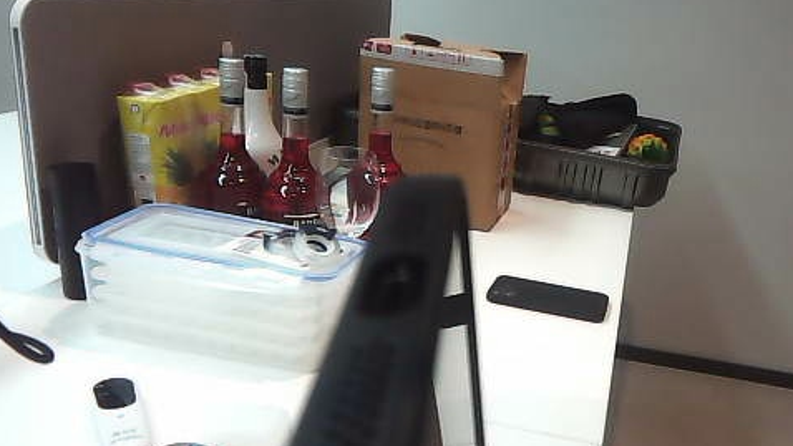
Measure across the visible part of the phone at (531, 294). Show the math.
Actual span ≈ 16.7 cm
Endpoints: (489, 286), (606, 309)
Apparent span = √((606 − 489)² + (309 − 286)²) = 119 px
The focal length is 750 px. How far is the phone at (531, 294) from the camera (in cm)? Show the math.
Depth = focal length × actual span ÷ apparent span = 750 × 16.7 ÷ 119 = 105.3 cm
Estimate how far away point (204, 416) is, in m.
0.692
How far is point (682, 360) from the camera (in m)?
2.420
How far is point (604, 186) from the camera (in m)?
1.508
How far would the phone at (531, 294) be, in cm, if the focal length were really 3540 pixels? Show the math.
Depth = focal length × actual span ÷ apparent span = 3540 × 16.7 ÷ 119 = 496.8 cm
